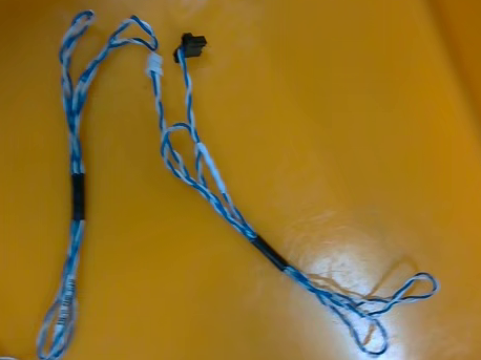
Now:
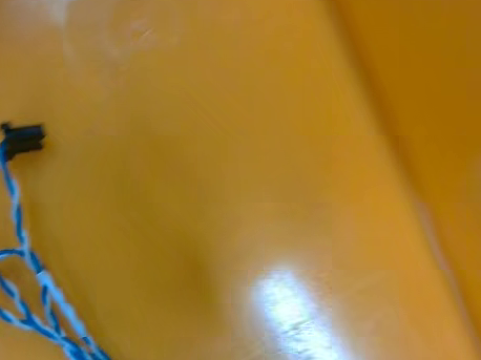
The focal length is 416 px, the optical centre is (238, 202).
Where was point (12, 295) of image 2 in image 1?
[177, 160]
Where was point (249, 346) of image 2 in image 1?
[339, 211]
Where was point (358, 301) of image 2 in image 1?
[424, 183]
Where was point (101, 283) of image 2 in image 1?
[236, 155]
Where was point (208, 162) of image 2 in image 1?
[314, 69]
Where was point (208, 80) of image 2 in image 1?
[316, 8]
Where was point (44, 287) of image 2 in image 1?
[199, 155]
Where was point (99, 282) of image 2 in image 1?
[235, 154]
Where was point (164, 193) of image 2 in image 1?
[282, 91]
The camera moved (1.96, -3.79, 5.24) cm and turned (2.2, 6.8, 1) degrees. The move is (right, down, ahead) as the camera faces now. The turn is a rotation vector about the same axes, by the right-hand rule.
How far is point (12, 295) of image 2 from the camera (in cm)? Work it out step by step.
Match in image 1: (177, 160)
Lens distortion: small
With the camera's turn undone = (177, 160) rotated by (-2.2, -6.8, -1) degrees = (125, 177)
Disparity in y = 177 - 295 = -118 px
Pixels from centre = 177 - 202 = -25 px
Depth = (focal length × move down - pixels from centre × move ahead) / disparity = (416 × (-3.79) - (-25) × 5.24) / (-118) = (-1576.64 - (-131)) / (-118) = -1445.64 / (-118) = 12.3 cm
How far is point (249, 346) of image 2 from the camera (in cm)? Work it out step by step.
Match in image 1: (339, 211)
Lens distortion: small
With the camera's turn undone = (339, 211) rotated by (-2.2, -6.8, -1) degrees = (288, 225)
Disparity in y = 225 - 346 = -121 px
Pixels from centre = 225 - 202 = 23 px
Depth = (focal length × move down - pixels from centre × move ahead) / disparity = (416 × (-3.79) - 23 × 5.24) / (-121) = (-1576.64 - 120.52) / (-121) = -1697.16 / (-121) = 14.0 cm
